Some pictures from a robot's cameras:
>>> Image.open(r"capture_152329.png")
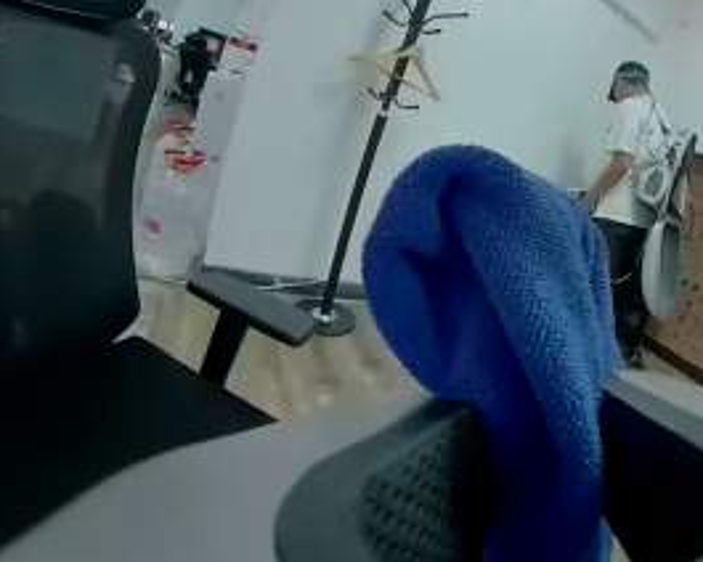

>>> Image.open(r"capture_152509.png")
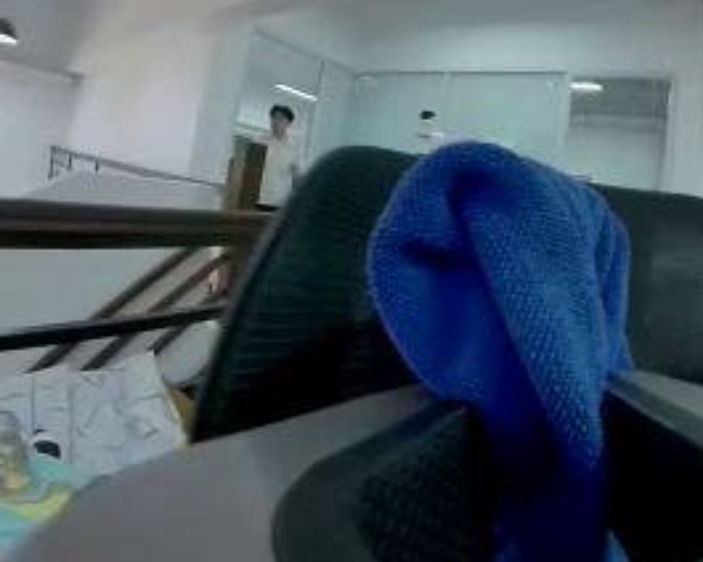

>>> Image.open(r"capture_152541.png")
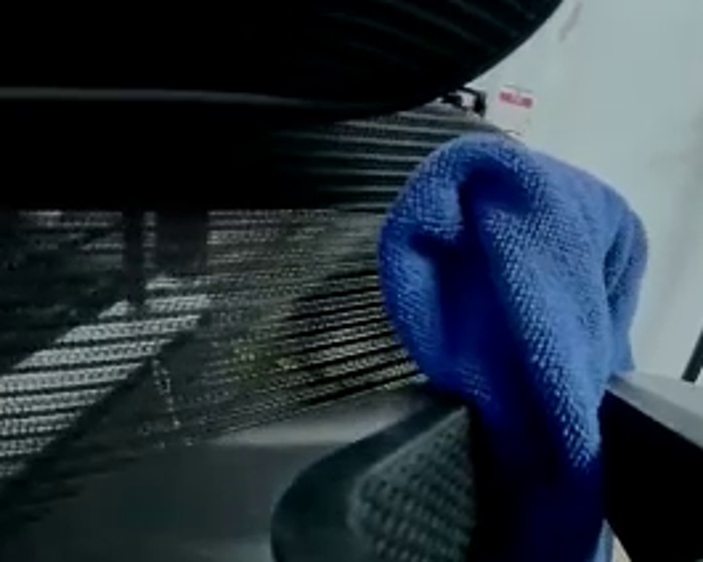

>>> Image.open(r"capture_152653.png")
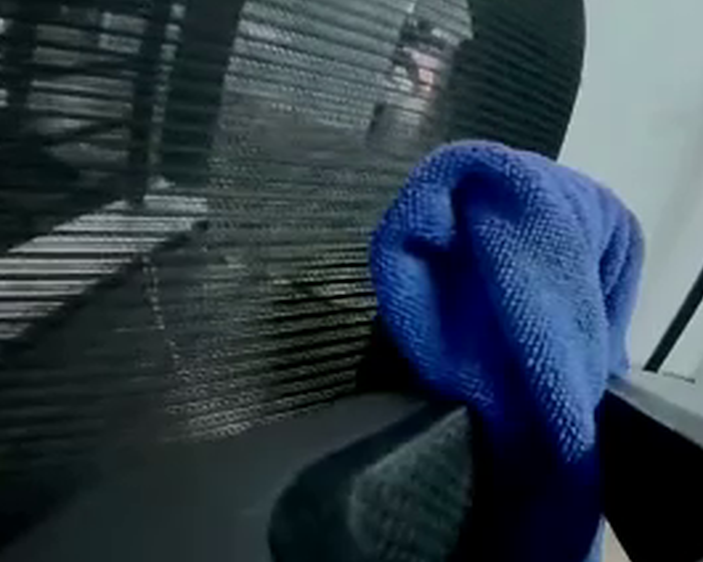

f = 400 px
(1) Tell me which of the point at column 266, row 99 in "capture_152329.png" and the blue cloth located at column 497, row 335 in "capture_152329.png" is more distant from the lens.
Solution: point at column 266, row 99 in "capture_152329.png"
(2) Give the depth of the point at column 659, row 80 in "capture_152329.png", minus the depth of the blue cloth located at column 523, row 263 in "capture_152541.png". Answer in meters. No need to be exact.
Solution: 1.9
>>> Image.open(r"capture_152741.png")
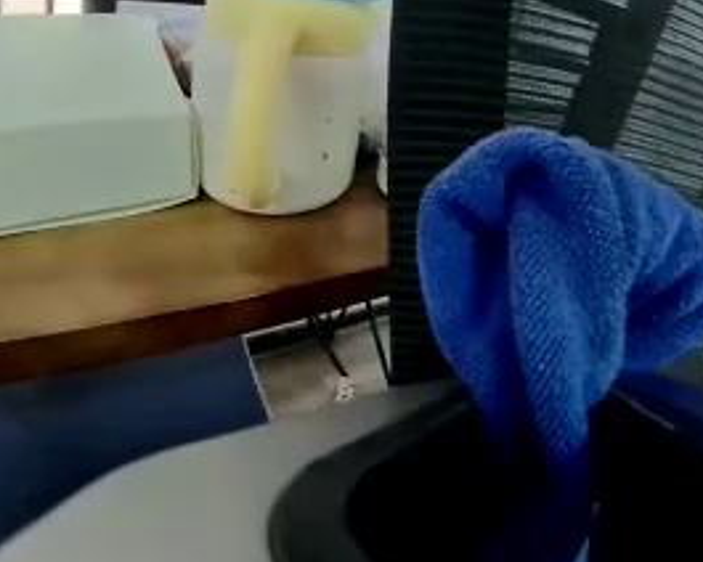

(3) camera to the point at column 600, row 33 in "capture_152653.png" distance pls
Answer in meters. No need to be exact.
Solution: 0.8
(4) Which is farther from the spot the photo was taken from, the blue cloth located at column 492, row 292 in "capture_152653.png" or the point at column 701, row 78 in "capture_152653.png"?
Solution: point at column 701, row 78 in "capture_152653.png"
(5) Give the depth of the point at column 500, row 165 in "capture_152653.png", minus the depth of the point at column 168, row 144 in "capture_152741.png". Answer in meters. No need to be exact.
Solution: -0.2
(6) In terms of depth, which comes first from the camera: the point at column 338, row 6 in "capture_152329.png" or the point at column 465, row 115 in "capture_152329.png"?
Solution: point at column 338, row 6 in "capture_152329.png"
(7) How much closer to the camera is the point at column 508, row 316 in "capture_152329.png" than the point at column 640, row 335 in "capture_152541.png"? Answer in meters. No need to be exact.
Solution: 1.0
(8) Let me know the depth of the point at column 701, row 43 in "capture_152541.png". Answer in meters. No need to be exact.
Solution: 0.7
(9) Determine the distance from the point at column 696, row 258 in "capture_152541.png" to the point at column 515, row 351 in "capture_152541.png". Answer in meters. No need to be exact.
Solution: 1.3
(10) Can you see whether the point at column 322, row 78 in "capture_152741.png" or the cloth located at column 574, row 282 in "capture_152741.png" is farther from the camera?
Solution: point at column 322, row 78 in "capture_152741.png"
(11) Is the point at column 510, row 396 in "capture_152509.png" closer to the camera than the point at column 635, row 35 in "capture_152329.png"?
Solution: Yes
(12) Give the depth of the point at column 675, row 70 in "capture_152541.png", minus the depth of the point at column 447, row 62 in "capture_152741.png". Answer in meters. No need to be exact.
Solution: 0.7
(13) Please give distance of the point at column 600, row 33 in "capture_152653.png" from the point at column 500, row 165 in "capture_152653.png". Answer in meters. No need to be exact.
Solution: 1.2
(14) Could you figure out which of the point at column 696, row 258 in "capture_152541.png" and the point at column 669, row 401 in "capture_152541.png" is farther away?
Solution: point at column 696, row 258 in "capture_152541.png"
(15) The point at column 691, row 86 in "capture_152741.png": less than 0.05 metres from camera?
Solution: No
